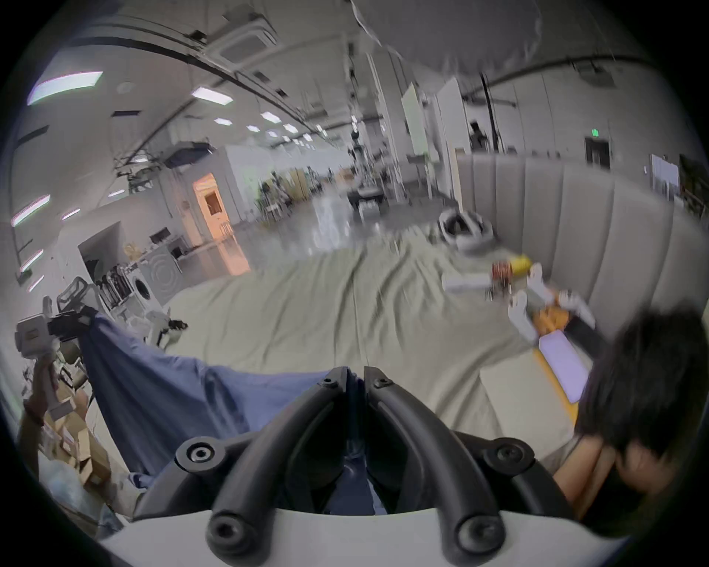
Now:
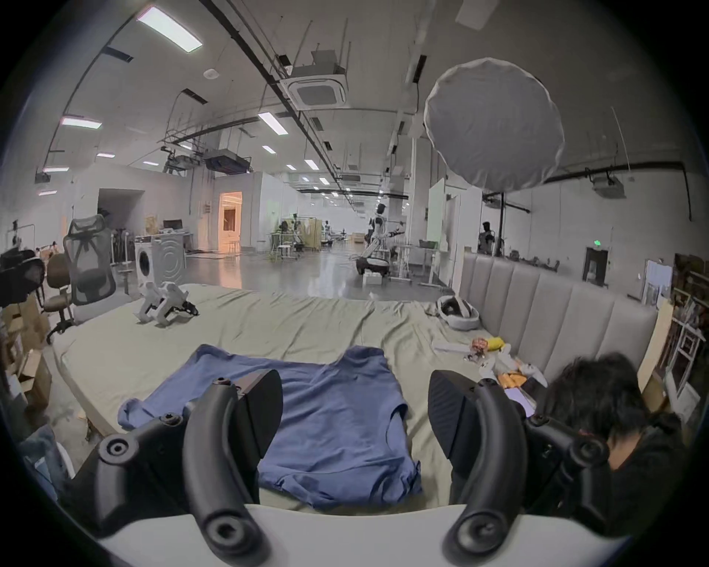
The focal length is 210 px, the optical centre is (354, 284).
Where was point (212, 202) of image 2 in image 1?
[188, 196]
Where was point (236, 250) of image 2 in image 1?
[228, 230]
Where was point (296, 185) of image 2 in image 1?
[266, 143]
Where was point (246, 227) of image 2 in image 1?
[230, 204]
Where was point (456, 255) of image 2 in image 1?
[449, 162]
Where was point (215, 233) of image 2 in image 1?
[203, 223]
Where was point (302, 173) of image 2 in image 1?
[266, 129]
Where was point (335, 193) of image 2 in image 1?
[307, 136]
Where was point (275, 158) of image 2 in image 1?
[232, 127]
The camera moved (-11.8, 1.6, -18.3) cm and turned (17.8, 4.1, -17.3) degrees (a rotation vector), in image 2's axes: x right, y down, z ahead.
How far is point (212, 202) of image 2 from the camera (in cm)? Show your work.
In image 1: (188, 196)
Lens distortion: too large to triangulate
Estimated depth ~ 637.4 cm
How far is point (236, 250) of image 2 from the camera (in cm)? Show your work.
In image 1: (228, 230)
Lens distortion: too large to triangulate
Estimated depth ~ 674.8 cm
